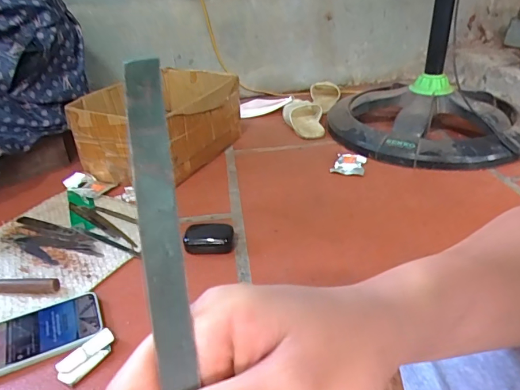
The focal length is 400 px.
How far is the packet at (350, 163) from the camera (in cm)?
80.5
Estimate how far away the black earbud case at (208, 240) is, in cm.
61.4
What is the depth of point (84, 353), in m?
0.442
